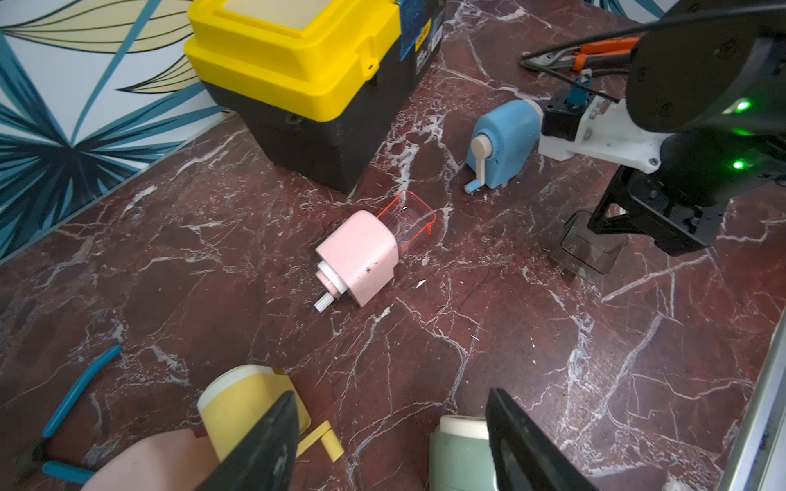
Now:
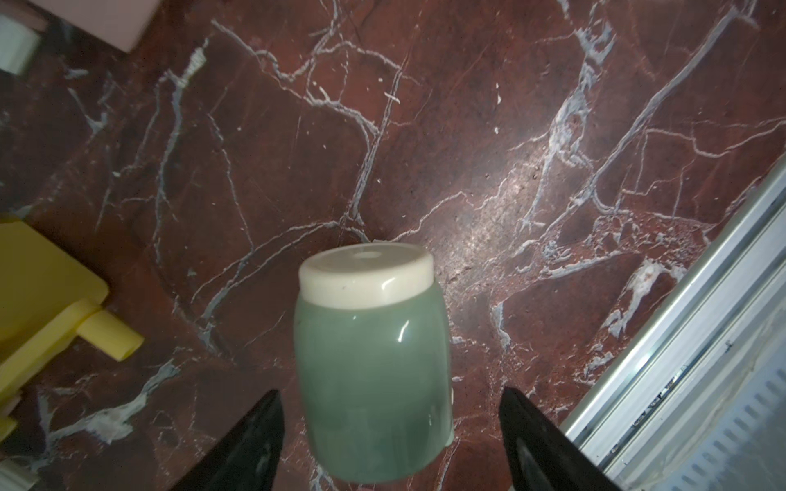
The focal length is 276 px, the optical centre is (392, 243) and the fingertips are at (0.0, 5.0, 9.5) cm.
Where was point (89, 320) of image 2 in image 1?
[327, 433]
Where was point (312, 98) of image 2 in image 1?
[435, 333]
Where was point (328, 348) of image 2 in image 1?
[464, 460]
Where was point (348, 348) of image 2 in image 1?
[472, 459]
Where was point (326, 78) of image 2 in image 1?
[443, 325]
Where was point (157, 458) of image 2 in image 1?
out of view
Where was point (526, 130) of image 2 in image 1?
[552, 364]
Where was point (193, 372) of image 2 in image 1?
out of view
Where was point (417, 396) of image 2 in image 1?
out of view
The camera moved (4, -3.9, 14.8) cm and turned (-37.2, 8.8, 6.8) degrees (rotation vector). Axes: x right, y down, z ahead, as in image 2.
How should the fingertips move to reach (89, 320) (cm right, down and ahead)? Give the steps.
Match in image 1: (327, 433)
Lens distortion: small
Corrected for the turn = (327, 433) rotated by (37.2, -8.8, -6.8) degrees = (306, 241)
Disparity in x = 306 - 89 = 217 px
Pixels from centre = 306 - 392 = -86 px
Depth = (focal length · move right - pixels from centre · move ahead) / disparity = (276 · 4 - (-86) · 14.8) / 217 = (1104 - (-1272.8)) / 217 = 2376.8 / 217 = 11.0 cm
Right of the camera ≈ -12.2 cm
Down from the camera ≈ 2.8 cm
Offset = (right, down, depth) - fingertips = (-12.2, 2.8, 11.0) - (0.0, 5.0, 9.5) = (-12.2, -2.2, 1.5) cm
Between the fingers? no
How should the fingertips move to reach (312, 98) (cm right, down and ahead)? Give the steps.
Match in image 1: (435, 333)
Lens distortion: small
Corrected for the turn = (435, 333) rotated by (37.2, -8.8, -6.8) degrees = (390, 144)
Disparity in x = 390 - 312 = 78 px
Pixels from centre = 390 - 392 = -2 px
Depth = (focal length · move right - pixels from centre · move ahead) / disparity = (276 · 4 - (-2) · 14.8) / 78 = (1104 - (-29.6)) / 78 = 1133.6 / 78 = 14.5 cm
Right of the camera ≈ -4.2 cm
Down from the camera ≈ -7.2 cm
Offset = (right, down, depth) - fingertips = (-4.2, -7.2, 14.5) - (0.0, 5.0, 9.5) = (-4.2, -12.2, 5.0) cm
Between the fingers? no
